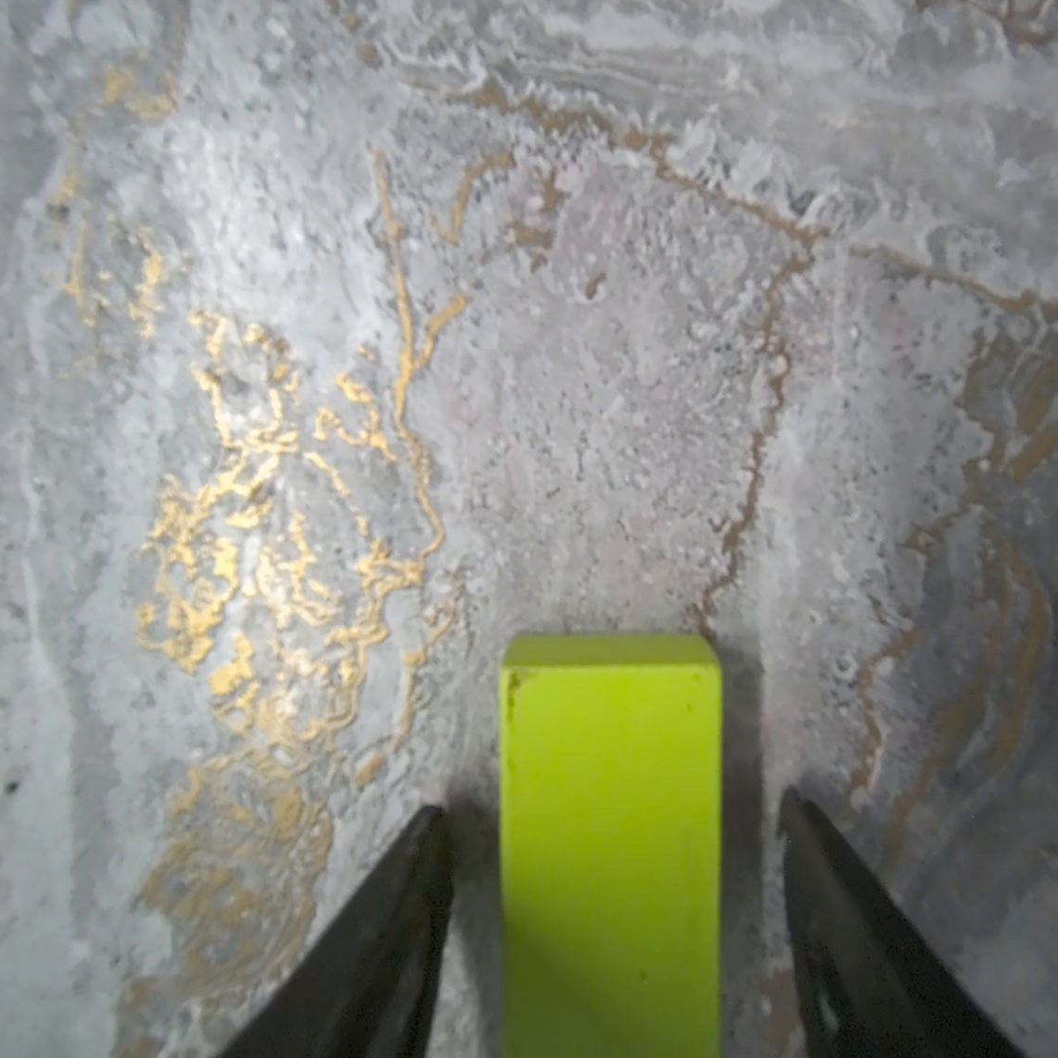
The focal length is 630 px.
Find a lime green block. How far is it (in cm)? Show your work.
Position in the image: (607, 704)
Edge pixels: (500, 846), (719, 846)
Size in the image = 719 - 500 = 219 px
Real size ~ 2.9 cm
Distance from the camera = focal length * real size / size in the image = 630 * 2.9 / 219 = 8.3 cm
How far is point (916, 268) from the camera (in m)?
0.09
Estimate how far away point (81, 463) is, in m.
0.09
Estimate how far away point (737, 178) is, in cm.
9.3
